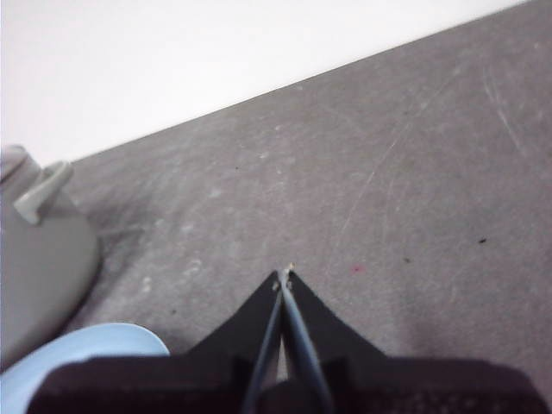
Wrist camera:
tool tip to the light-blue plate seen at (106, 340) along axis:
13.2 centimeters
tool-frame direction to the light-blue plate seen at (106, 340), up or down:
Down
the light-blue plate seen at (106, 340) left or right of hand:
Left
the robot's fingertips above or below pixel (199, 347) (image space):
Above
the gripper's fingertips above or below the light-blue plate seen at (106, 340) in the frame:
Above
